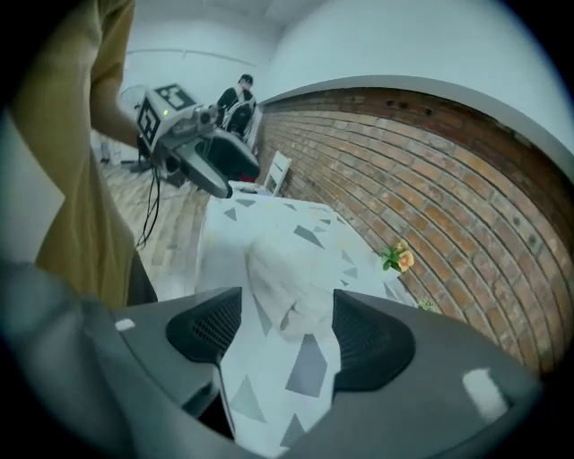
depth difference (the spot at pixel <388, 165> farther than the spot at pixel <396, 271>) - 12 cm.
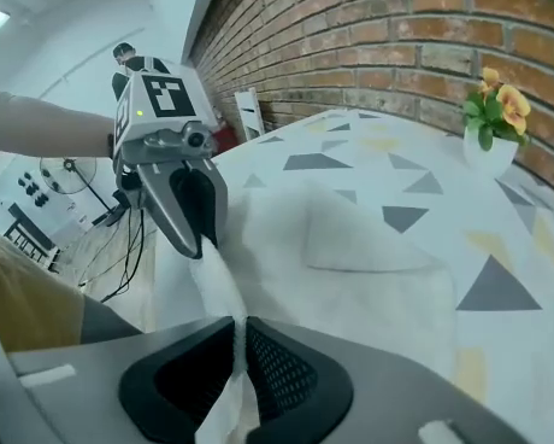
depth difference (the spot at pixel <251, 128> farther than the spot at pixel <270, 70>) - 42 cm.
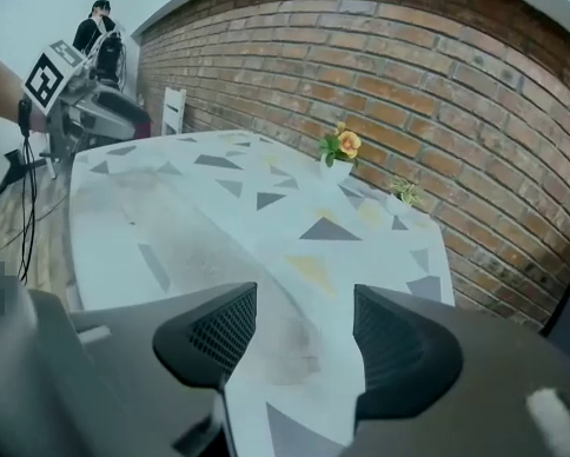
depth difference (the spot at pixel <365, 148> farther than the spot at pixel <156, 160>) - 11 cm.
